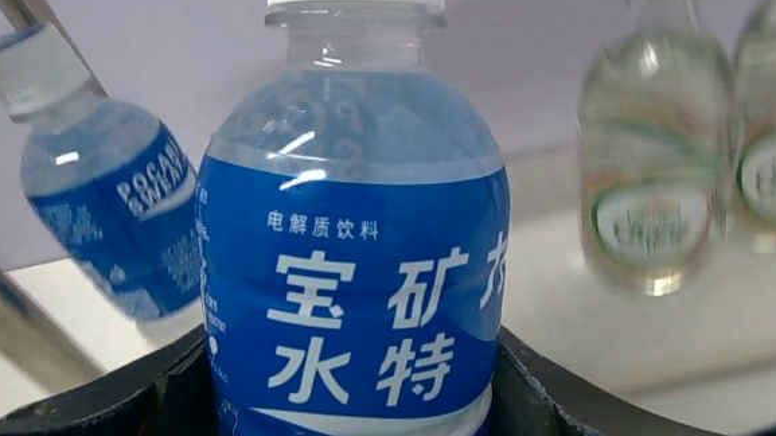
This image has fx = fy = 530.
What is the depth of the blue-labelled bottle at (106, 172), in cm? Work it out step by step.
Actual size ≈ 5.9 cm
Edges: (43, 222), (165, 127)
Apparent size = √((165 - 43)² + (222 - 127)²) = 155 px
Distance from the camera = focal length · actual size / apparent size = 530 · 5.9 / 155 = 20.2 cm
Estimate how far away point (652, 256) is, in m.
0.258
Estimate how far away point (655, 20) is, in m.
0.207
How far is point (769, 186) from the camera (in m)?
0.254
